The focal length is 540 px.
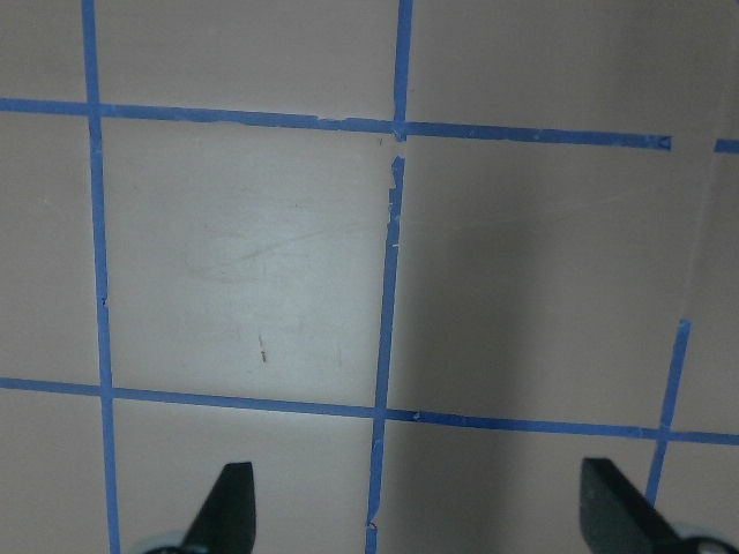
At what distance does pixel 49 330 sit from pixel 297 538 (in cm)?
28.8

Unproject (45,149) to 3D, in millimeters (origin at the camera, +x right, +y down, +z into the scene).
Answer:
(-260, -103, 425)

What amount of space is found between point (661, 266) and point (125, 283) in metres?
0.435

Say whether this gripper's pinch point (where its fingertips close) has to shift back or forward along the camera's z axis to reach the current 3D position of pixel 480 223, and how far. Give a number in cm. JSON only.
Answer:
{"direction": "forward", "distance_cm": 26.2}

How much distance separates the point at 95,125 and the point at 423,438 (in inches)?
14.60

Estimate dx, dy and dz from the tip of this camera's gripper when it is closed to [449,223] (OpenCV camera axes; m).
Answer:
(0.048, -0.102, 0.263)

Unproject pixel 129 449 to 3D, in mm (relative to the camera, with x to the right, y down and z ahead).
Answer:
(-219, 154, 482)

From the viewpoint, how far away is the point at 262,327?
1.477 ft

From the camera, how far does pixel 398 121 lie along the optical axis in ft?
1.338

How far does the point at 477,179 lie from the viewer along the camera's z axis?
0.415 meters

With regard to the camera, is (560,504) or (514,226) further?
(560,504)

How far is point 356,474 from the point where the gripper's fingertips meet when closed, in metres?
0.338

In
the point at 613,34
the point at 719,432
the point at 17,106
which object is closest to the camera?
the point at 613,34

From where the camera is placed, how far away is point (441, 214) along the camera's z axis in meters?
0.422

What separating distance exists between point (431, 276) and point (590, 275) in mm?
126

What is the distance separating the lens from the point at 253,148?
0.417 m

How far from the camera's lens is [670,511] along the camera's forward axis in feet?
1.541

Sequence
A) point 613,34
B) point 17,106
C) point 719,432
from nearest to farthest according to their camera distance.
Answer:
point 613,34 < point 17,106 < point 719,432

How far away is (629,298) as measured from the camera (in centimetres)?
42.9

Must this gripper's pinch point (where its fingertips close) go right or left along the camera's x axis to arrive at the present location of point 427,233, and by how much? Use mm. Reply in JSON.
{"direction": "right", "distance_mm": 31}

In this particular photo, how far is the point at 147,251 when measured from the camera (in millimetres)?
440

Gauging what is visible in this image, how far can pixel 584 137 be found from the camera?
403 mm

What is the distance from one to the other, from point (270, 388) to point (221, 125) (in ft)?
0.724

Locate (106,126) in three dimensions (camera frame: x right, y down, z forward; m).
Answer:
(-0.208, -0.120, 0.419)

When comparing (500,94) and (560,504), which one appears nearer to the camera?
(500,94)

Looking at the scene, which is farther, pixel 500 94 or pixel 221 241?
pixel 221 241

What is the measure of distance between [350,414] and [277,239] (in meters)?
0.163
